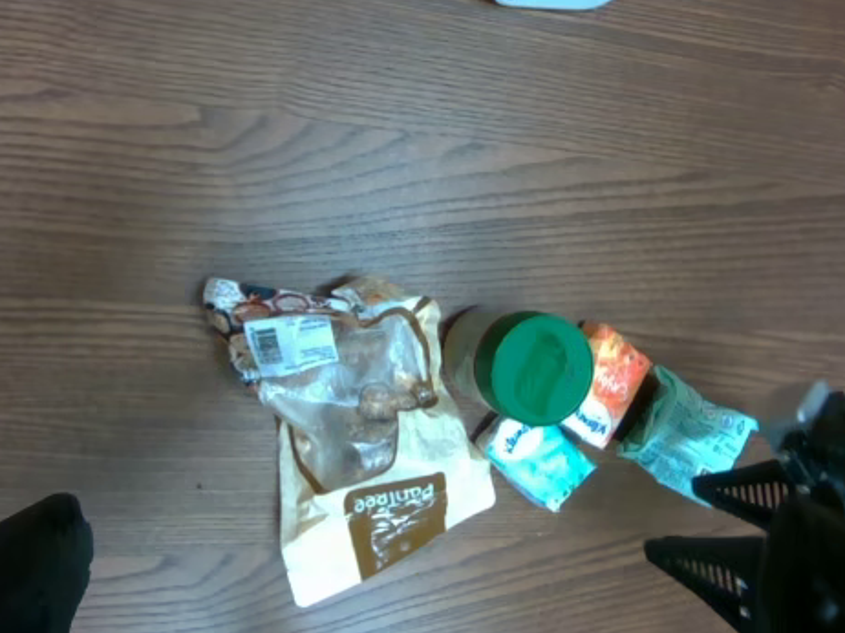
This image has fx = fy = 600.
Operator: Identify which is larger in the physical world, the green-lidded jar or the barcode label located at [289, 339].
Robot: the green-lidded jar
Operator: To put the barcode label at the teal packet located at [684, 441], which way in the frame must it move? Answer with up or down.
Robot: down
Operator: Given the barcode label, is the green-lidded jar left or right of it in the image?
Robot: right
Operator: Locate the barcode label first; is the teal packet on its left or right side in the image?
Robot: right
